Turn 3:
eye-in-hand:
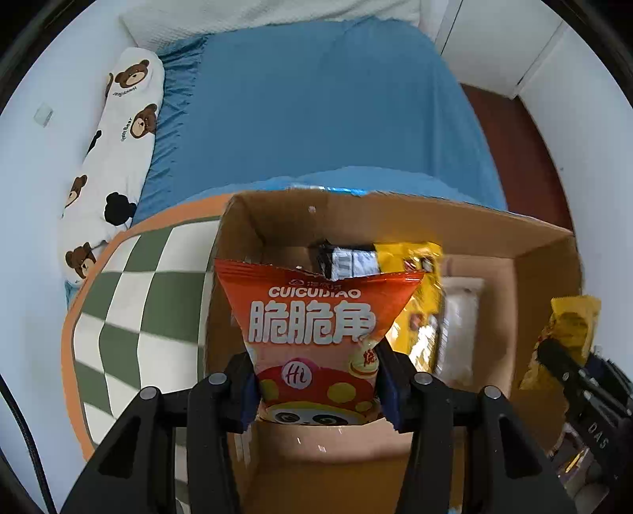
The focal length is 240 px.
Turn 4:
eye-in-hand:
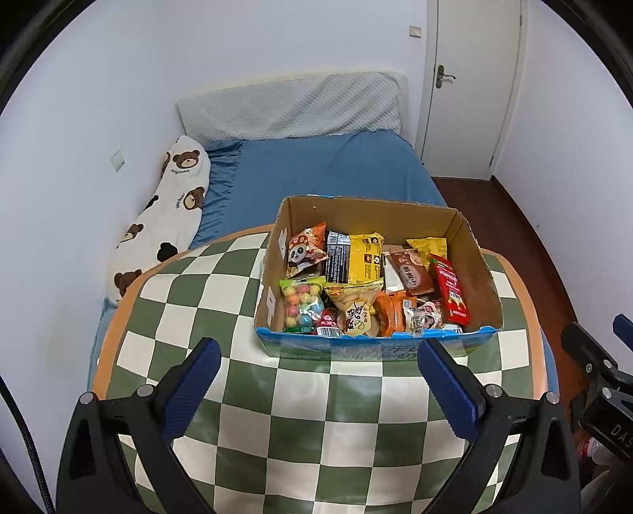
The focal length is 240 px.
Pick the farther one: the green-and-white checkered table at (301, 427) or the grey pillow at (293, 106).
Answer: For the green-and-white checkered table at (301, 427) versus the grey pillow at (293, 106), the deeper object is the grey pillow.
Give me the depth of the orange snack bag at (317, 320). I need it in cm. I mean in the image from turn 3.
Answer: The image puts the orange snack bag at (317, 320) at a depth of 8.3 cm.
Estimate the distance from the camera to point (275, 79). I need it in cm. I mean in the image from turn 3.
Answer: The z-distance from the camera to point (275, 79) is 64.8 cm.
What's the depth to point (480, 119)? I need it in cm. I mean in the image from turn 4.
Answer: Point (480, 119) lies at roughly 137.4 cm from the camera.
